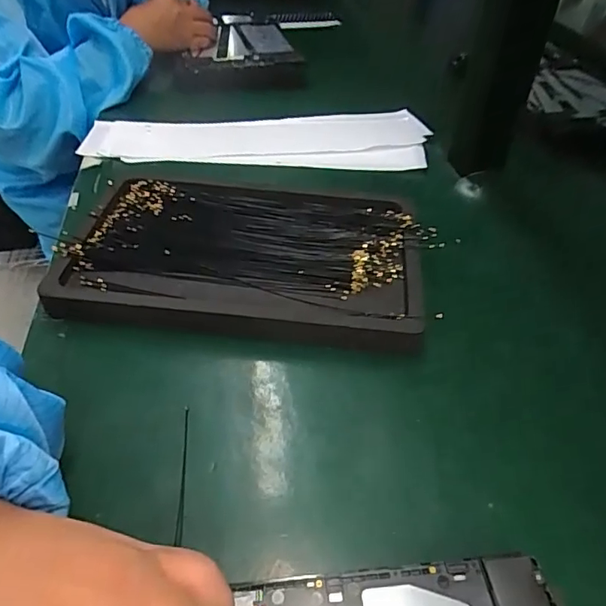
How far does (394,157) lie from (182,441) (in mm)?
336

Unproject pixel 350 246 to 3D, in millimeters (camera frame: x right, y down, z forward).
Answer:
(35, -42, 371)

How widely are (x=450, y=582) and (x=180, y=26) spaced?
65.1 centimetres

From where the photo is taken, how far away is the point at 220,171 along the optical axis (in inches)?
19.14

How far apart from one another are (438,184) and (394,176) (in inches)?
1.62

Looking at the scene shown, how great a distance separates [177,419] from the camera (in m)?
0.281

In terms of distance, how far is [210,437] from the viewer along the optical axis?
0.274 metres

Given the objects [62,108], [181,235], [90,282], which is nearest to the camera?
[90,282]

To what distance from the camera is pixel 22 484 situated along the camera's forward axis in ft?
0.608

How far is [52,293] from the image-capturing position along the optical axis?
32.1 centimetres

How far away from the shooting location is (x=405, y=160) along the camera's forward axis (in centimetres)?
47.8

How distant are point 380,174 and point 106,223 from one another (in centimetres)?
24.7

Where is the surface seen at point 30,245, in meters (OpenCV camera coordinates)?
(-0.616, -0.130, 1.142)

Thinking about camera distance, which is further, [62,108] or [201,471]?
[62,108]

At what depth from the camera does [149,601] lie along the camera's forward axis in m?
0.159

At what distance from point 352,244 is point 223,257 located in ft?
0.311

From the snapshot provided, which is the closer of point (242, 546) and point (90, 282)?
point (242, 546)

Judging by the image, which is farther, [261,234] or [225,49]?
[225,49]

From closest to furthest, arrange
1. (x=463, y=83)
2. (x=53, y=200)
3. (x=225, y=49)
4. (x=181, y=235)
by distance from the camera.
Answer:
(x=181, y=235), (x=463, y=83), (x=225, y=49), (x=53, y=200)

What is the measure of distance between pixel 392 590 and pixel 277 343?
0.516 ft

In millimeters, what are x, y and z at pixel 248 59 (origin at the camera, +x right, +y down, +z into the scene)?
(-66, -297, 615)

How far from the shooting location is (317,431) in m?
0.277

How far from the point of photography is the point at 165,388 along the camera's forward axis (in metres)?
0.298
